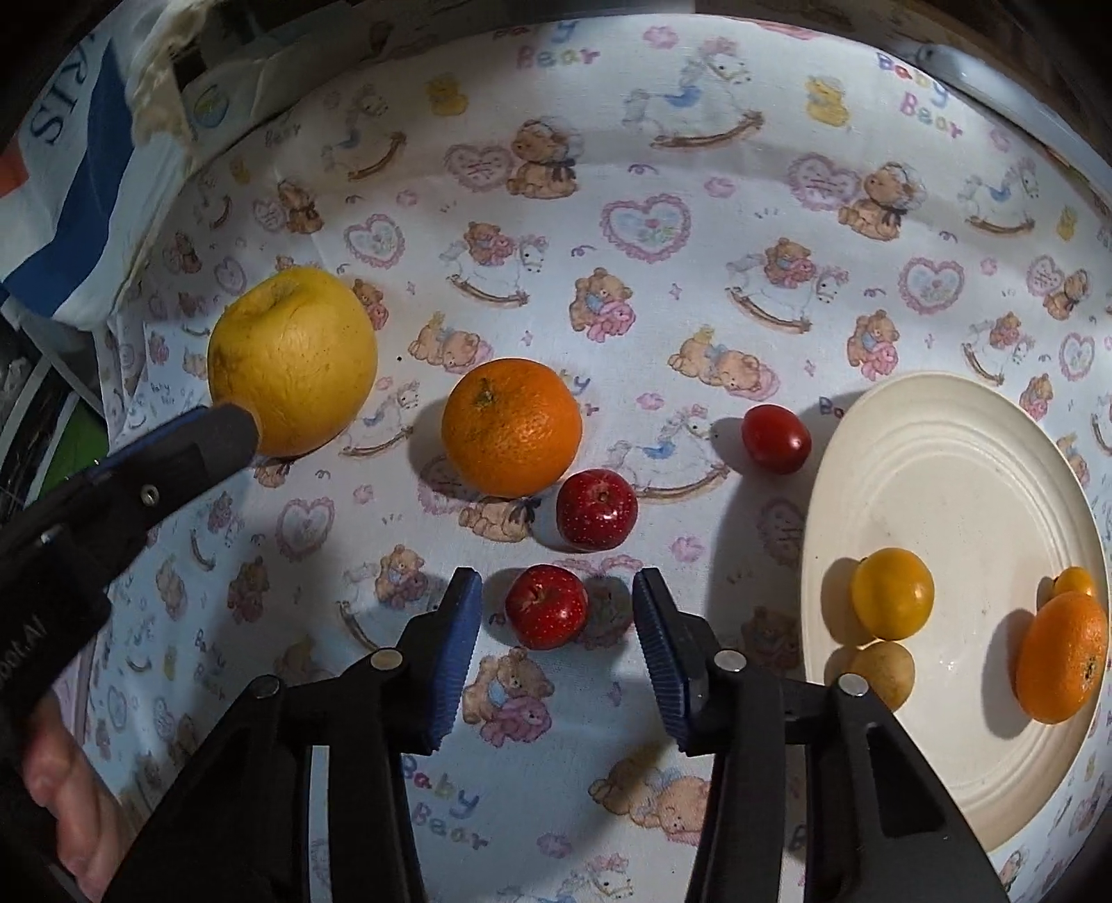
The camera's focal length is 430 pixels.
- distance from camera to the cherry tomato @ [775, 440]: 13.6 centimetres
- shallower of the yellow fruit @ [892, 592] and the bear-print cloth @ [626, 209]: the yellow fruit
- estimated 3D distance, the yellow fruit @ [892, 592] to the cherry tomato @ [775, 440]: 6.7 centimetres
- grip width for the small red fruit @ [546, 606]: 2.5 centimetres
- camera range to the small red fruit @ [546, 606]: 11.8 centimetres
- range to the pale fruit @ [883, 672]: 8.4 centimetres
